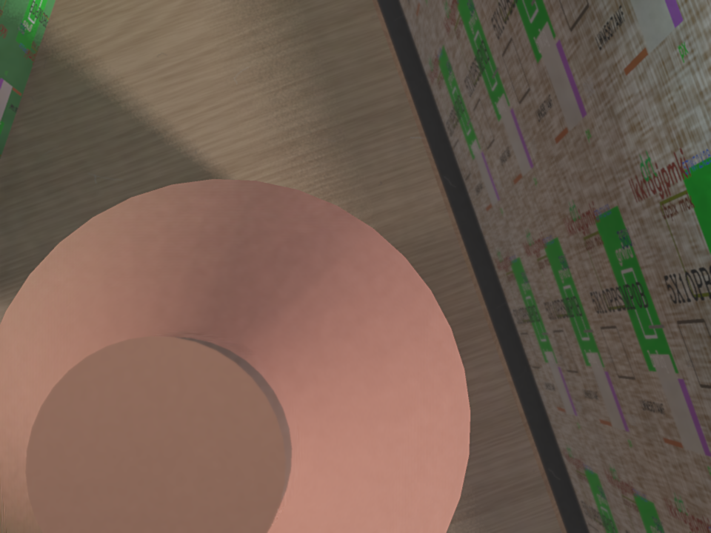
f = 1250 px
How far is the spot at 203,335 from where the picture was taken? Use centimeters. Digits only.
16.6
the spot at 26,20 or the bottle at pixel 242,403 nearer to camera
bottle at pixel 242,403
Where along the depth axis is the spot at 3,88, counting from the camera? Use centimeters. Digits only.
43.7
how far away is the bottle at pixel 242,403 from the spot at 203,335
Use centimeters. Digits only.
2.4
